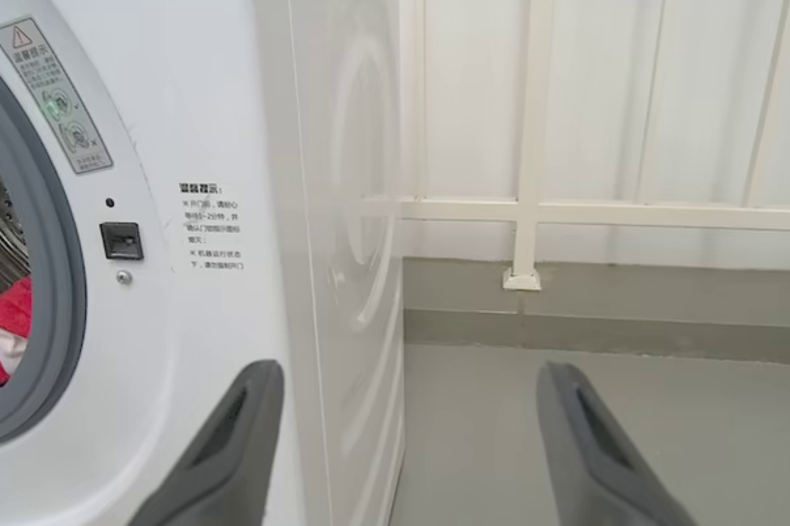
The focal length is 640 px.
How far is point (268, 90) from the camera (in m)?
0.30
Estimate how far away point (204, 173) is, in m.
0.31
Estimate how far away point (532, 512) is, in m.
0.75
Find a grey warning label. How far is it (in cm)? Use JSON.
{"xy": [20, 38], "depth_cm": 31.9}
